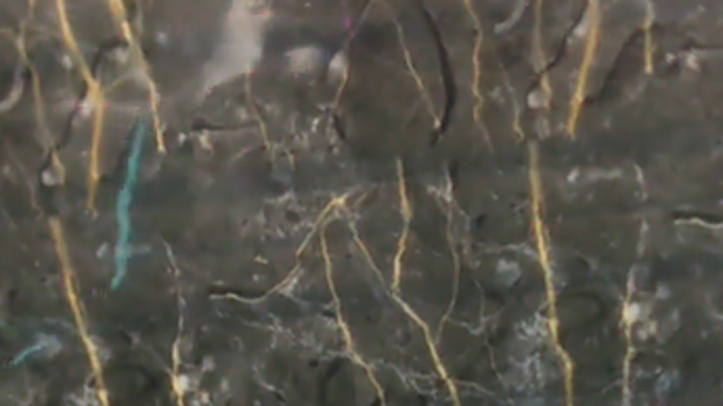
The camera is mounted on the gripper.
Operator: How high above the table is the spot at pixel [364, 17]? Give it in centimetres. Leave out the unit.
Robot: 0.0
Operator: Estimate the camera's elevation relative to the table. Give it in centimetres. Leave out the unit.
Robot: 28.3
